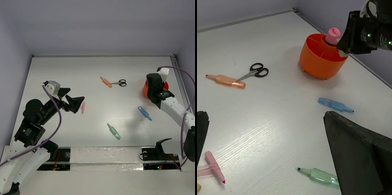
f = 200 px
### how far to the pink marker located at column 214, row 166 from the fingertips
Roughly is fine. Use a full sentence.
The Euclidean distance from the gripper fingertips to the pink marker located at column 214, row 166 is 31cm.

